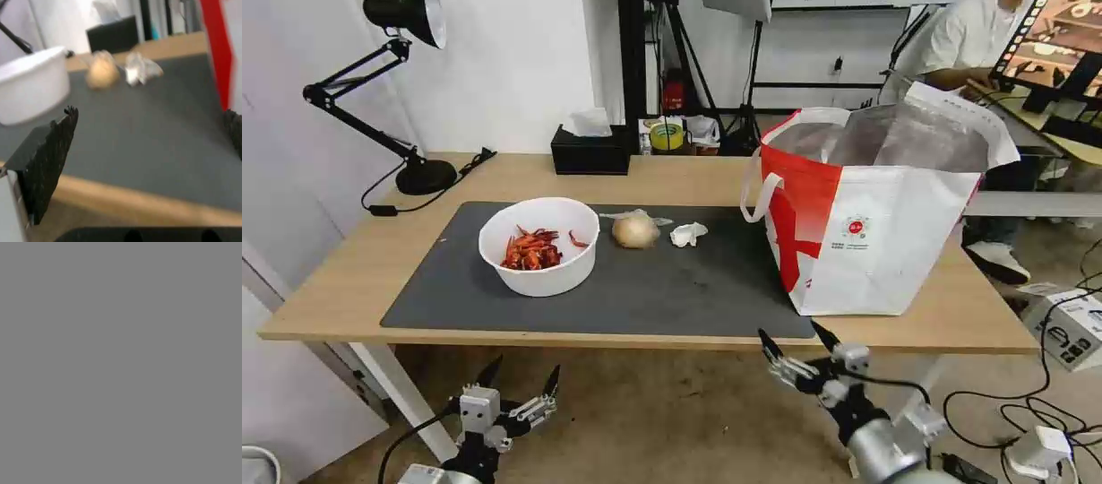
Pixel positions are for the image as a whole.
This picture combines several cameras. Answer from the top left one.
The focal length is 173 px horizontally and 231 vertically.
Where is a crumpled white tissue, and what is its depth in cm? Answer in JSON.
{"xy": [141, 68], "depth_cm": 42.2}
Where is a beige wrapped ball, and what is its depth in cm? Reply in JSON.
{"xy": [102, 71], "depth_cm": 44.7}
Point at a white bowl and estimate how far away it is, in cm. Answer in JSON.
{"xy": [23, 89], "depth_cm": 38.4}
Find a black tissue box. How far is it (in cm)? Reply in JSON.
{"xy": [114, 36], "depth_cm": 73.5}
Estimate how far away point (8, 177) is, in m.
0.07
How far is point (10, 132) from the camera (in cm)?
41.1
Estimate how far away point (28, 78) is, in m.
0.38
